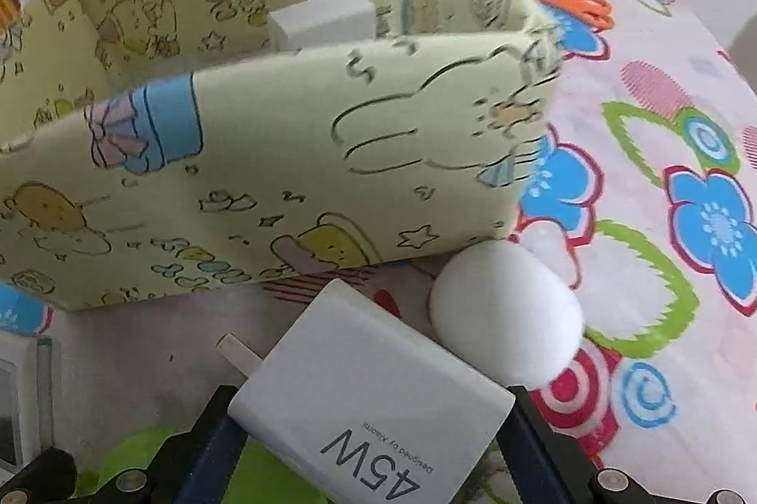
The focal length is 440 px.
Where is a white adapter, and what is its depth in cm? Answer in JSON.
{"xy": [384, 420], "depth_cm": 9.5}
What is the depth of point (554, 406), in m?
0.142
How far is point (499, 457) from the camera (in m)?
0.136
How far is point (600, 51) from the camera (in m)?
0.222
